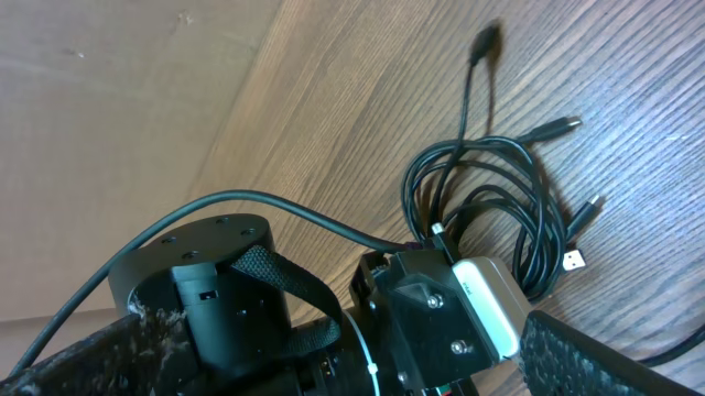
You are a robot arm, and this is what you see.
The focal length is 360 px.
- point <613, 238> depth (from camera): 23.2 centimetres
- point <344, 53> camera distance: 42.5 centimetres
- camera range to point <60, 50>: 45.4 centimetres
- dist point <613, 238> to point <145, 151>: 66.4 centimetres
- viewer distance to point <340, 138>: 42.1 centimetres
